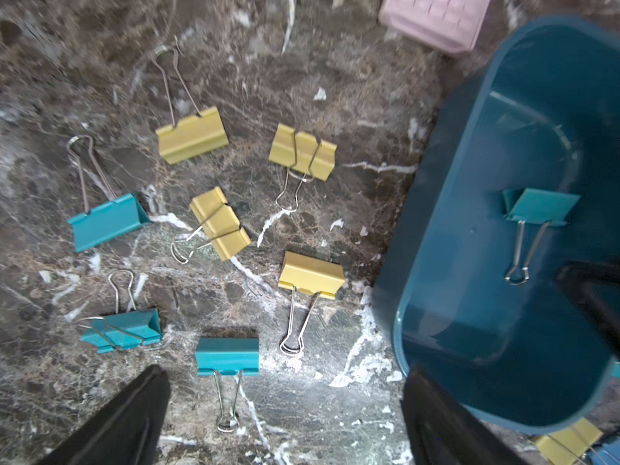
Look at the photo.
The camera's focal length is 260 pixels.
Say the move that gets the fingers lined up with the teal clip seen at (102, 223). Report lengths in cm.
left: 13.5, up: 0.5
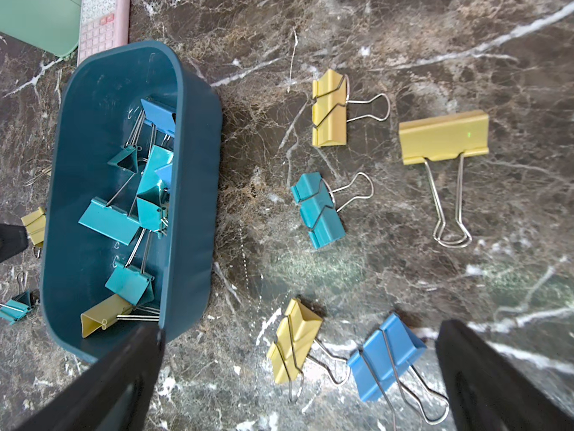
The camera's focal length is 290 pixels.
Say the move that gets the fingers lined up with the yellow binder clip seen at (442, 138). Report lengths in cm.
right: 9.3, up: 2.5
